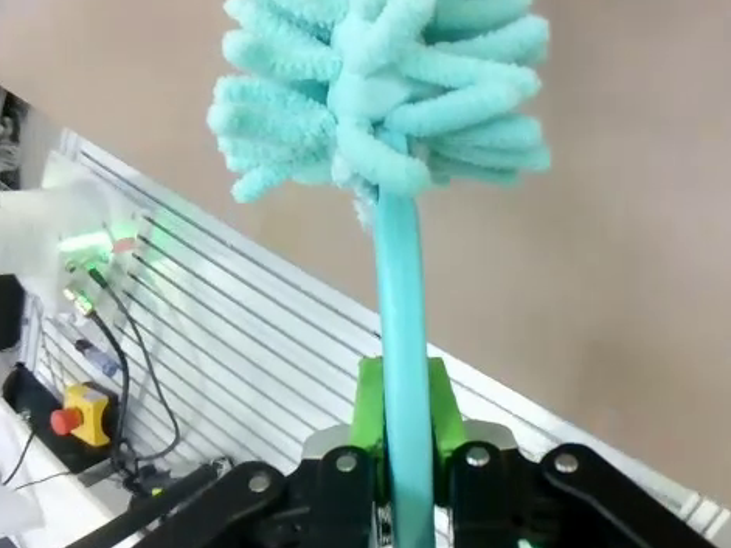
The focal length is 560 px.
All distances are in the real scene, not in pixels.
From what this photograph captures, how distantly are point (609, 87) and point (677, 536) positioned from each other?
34.9 cm

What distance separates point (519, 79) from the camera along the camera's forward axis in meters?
0.106

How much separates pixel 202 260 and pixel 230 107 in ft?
1.993

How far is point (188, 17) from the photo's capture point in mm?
479

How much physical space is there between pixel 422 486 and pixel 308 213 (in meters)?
0.370

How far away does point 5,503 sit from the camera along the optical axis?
2.030ft

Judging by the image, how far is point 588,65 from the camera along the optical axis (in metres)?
0.358

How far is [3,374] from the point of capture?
84.56 inches

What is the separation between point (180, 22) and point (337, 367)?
0.408 m

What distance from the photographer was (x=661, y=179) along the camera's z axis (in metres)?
0.351

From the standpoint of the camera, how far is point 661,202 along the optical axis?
1.158ft

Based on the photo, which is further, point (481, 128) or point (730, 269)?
point (730, 269)

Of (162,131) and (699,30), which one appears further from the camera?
(162,131)

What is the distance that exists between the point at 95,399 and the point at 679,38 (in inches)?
33.65

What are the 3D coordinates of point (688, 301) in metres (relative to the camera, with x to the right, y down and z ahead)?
(0.231, 0.022, 0.355)

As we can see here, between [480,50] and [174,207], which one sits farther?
[174,207]

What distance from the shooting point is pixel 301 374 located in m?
0.655

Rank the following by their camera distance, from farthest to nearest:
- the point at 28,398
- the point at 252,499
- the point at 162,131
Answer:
the point at 28,398, the point at 162,131, the point at 252,499

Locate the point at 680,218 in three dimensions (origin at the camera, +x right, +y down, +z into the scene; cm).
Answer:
(22.2, -3.8, 34.9)

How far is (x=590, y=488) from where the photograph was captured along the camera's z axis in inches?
3.67

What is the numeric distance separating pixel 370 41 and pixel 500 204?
31.5 centimetres

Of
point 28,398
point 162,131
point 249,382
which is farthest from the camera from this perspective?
point 28,398

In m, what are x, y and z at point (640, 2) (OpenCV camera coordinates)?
(0.197, -0.194, 0.334)
